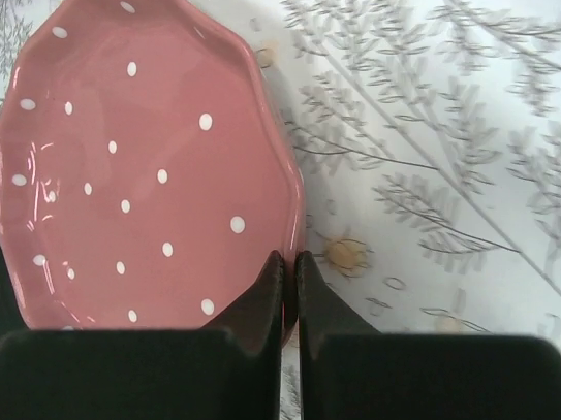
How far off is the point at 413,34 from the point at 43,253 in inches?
8.85

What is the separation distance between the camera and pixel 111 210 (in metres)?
0.208

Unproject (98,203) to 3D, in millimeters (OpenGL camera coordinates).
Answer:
(-93, 3, -211)

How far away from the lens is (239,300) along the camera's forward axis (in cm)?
9.7

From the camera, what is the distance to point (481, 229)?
142 millimetres

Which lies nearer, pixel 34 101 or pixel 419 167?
pixel 419 167

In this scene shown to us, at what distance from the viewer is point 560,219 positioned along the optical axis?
13.1cm

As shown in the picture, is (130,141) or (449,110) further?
(130,141)

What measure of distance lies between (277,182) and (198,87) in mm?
56

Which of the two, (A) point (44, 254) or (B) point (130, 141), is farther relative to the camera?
(A) point (44, 254)

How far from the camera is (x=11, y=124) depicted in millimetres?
223

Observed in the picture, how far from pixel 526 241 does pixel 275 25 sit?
12.8 cm

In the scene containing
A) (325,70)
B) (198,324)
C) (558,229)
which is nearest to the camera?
(558,229)

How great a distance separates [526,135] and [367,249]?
70mm

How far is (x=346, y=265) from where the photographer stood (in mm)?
168

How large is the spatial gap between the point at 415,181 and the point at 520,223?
3.8cm

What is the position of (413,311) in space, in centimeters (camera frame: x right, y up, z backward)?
(5.2, -4.0, -15.8)

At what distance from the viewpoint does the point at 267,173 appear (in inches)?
6.33

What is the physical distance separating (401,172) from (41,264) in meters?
0.207

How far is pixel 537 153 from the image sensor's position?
131 mm

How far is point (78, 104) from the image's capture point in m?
0.210

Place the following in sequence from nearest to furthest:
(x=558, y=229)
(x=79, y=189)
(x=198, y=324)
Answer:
(x=558, y=229), (x=198, y=324), (x=79, y=189)

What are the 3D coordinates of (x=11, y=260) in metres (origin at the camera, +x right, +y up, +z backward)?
(-0.152, -0.029, -0.233)
